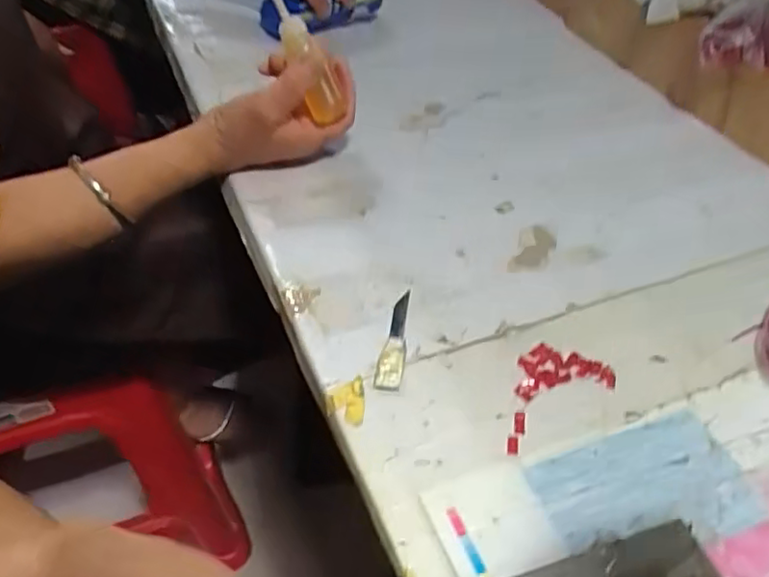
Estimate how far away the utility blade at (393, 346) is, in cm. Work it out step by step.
Endpoints: (408, 289), (385, 391)
Actual span ≈ 6.2 cm
Span in the image = √((408 − 385)² + (391 − 289)²) = 105 px
Focal length ≈ 640 px
Distance from the camera = focal length × actual span / span in the image = 640 × 6.2 / 105 = 37.8 cm
